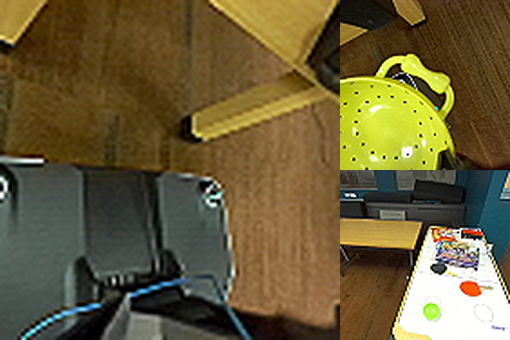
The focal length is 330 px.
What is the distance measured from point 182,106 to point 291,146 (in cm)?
72.4

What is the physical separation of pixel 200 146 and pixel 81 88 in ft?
1.67

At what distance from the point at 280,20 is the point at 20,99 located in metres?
0.73

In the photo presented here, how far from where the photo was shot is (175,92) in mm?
1246

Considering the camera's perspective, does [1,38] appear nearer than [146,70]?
Yes

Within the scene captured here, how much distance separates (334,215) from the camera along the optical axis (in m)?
1.84

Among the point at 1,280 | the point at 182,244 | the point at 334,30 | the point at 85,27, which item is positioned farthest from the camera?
the point at 85,27

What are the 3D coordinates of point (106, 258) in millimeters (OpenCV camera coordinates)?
(-133, 187, 694)

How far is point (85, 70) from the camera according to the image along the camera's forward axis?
1027 millimetres

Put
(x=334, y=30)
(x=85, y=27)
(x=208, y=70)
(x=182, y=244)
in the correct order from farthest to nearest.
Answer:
(x=208, y=70)
(x=85, y=27)
(x=182, y=244)
(x=334, y=30)

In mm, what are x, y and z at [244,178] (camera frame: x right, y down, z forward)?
(322, 39, 1422)

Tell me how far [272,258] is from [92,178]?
1042 mm

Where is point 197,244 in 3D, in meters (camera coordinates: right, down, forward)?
(0.068, 0.187, 0.824)

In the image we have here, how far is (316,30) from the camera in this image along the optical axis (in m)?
0.41

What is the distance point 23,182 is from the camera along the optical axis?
23.22 inches

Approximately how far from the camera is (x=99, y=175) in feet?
2.42

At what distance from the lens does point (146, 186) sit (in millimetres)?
803

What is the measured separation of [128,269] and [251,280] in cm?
80.4

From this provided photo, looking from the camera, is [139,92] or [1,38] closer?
[1,38]

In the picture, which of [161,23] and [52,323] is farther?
[161,23]

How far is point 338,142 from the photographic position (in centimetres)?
200.9

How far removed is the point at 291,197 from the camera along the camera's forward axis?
161.2 cm

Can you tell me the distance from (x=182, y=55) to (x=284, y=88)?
53.5cm
